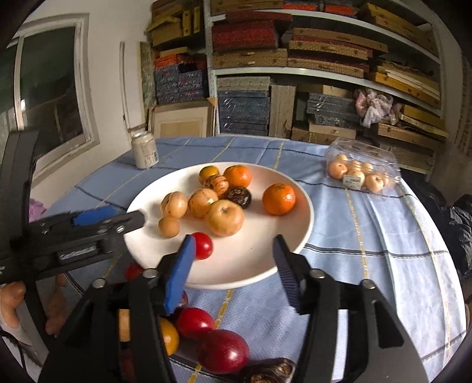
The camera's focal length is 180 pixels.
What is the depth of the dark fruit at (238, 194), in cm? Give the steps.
True size ~ 3.6 cm
Edges: (229, 189), (250, 202)
Size in pixels = sqrt((250 - 229)**2 + (202 - 189)**2) = 25 px
Depth = focal length * true size / size in pixels = 180 * 3.6 / 25 = 25.9 cm
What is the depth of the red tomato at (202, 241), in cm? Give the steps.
True size ~ 2.9 cm
Edges: (200, 231), (206, 258)
Size in pixels = sqrt((206 - 200)**2 + (258 - 231)**2) = 28 px
Depth = focal length * true size / size in pixels = 180 * 2.9 / 28 = 18.6 cm
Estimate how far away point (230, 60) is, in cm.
101.2
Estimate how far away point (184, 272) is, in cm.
9.2
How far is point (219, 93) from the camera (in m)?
1.213
